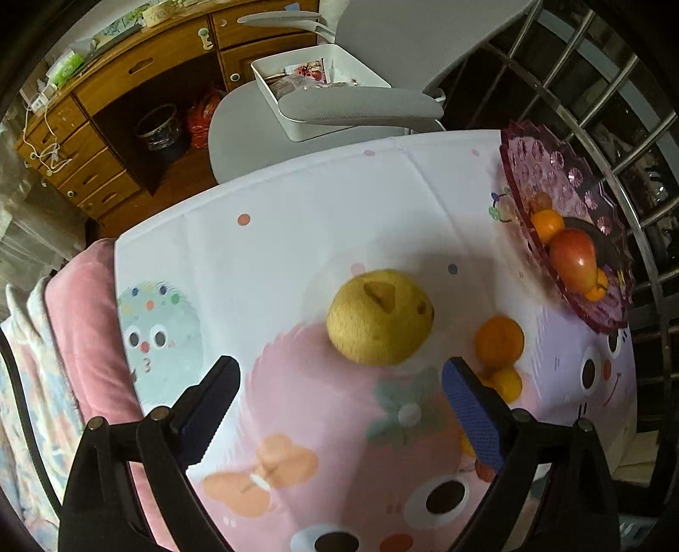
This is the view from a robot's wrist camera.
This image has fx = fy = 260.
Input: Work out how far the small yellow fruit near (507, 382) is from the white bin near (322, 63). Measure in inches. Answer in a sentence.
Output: The real-world distance between the small yellow fruit near (507, 382) and the white bin near (322, 63) is approximately 31.2 in.
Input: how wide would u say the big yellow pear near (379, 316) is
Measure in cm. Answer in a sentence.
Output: The big yellow pear near (379, 316) is approximately 6.7 cm in width.
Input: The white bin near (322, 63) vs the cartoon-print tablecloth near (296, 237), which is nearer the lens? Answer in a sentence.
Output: Between the white bin near (322, 63) and the cartoon-print tablecloth near (296, 237), the lens is nearest to the cartoon-print tablecloth.
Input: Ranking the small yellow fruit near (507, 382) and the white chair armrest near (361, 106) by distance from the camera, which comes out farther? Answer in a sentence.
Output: Of the small yellow fruit near (507, 382) and the white chair armrest near (361, 106), the one sitting further away is the white chair armrest.
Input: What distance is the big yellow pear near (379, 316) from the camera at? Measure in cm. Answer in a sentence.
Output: The camera sees the big yellow pear near (379, 316) at a depth of 15.5 cm.
